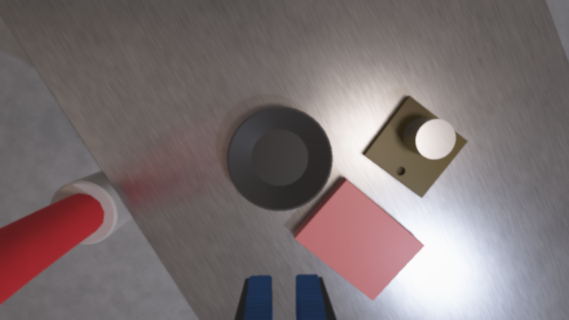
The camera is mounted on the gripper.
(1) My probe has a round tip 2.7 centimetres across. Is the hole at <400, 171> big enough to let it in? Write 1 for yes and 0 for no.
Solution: 0
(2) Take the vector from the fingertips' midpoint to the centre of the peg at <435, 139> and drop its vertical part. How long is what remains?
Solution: 19.9 centimetres
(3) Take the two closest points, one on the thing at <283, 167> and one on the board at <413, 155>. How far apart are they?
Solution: 4.6 centimetres
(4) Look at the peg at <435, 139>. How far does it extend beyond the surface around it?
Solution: 4.2 centimetres
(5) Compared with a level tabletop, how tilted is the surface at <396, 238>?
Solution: 0 degrees
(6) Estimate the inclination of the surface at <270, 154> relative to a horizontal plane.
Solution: 0 degrees
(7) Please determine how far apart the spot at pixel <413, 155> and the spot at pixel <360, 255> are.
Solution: 15.9 centimetres
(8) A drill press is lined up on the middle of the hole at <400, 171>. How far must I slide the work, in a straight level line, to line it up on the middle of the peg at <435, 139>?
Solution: 5.5 centimetres
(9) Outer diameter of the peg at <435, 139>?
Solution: 5.0 centimetres
